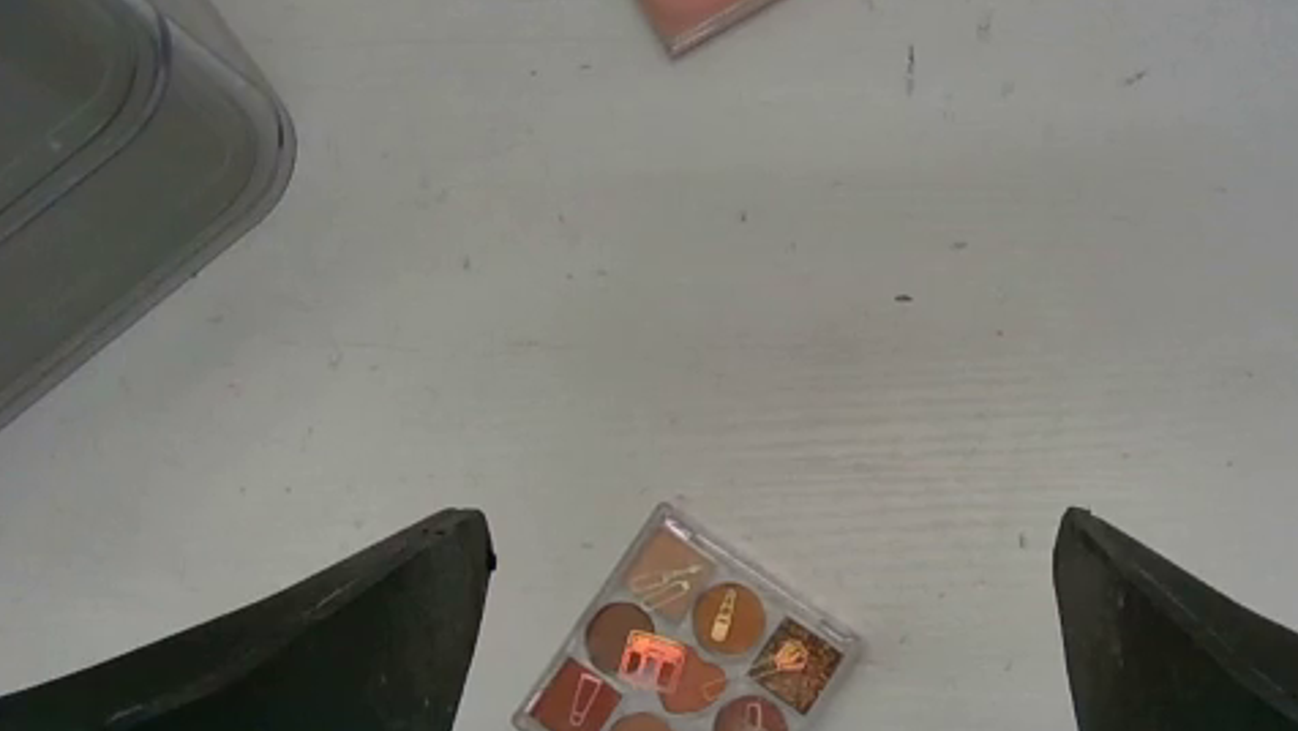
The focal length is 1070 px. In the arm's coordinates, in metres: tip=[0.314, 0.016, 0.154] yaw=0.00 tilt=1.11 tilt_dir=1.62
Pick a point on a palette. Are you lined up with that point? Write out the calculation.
Palette: at (693, 672)
Where the gripper would land if lowered straight down: (841, 599)
Offset right in the picture ≈ -0.039 m
Offset up in the picture ≈ -0.019 m
Picture right, in the arm's axes = (cos(yaw), sin(yaw)) = (cos(0.00), sin(0.00)) = (1.000, 0.000)
Picture up, in the arm's axes = (-sin(yaw), cos(yaw)) = (0.000, 1.000)
Move = offset right × picture right + offset up × picture up = -0.039 × (1.000, 0.000) + (-0.019) × (0.000, 1.000) = (-0.039, -0.019) m
New position = tip + move = (0.314, 0.016) + (-0.039, -0.019) = (0.275, -0.003) m
Length of the move = √((-0.039)² + (-0.019)²) = 0.043 m
Lined up (within 0.02 m)? 0.043 ≥ 0.02, so no
